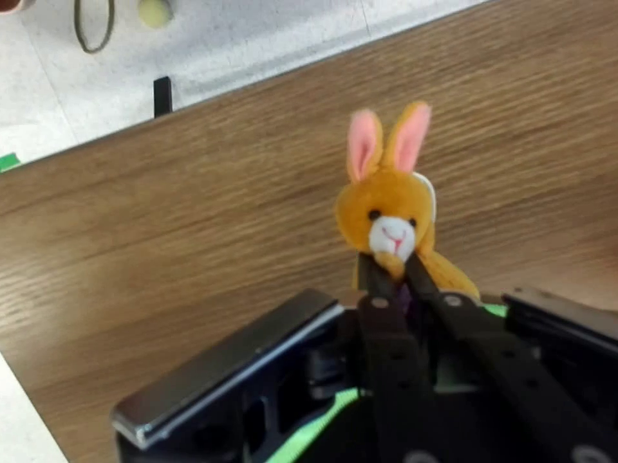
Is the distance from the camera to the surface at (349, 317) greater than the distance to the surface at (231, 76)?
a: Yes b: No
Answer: b
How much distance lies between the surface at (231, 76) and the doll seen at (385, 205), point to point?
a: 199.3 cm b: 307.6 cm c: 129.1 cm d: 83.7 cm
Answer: d
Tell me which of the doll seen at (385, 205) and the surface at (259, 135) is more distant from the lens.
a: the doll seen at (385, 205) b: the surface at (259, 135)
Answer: b
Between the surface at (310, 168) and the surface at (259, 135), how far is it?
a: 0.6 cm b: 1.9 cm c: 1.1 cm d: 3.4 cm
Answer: d
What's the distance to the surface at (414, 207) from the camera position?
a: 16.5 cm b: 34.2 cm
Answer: a
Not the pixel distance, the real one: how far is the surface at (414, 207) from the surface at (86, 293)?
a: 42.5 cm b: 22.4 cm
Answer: b
